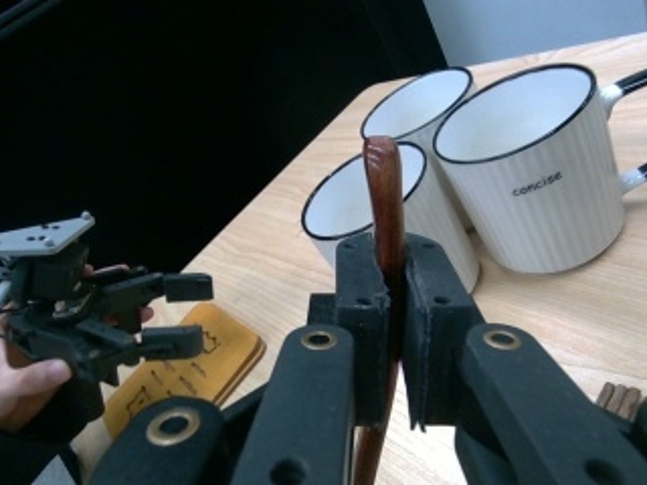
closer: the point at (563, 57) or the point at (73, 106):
the point at (563, 57)
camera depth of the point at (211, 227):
140.6 centimeters
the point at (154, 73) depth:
125.1 centimeters
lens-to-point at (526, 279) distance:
26.5 centimeters
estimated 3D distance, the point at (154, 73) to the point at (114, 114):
16.3 centimeters
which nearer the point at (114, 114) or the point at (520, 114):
the point at (520, 114)
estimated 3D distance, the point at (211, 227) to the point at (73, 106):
48.6 centimeters
